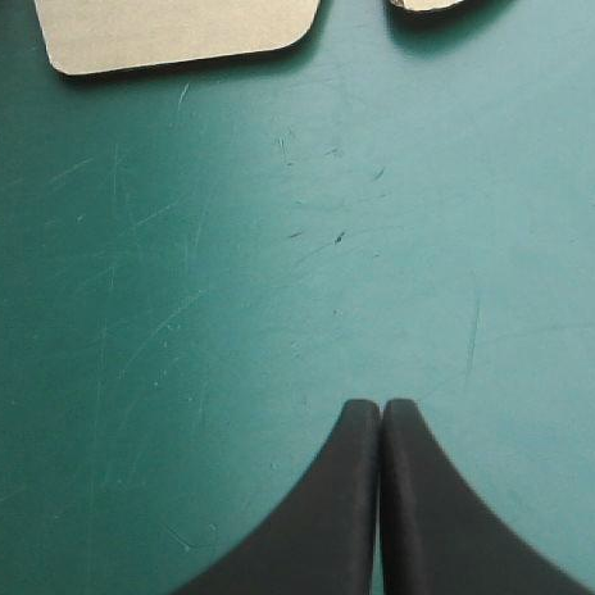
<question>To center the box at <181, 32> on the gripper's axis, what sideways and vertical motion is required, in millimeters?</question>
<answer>90 mm to the left, 75 mm up</answer>
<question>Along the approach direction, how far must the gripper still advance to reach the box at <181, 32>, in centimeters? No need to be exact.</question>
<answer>Around 21 cm</answer>
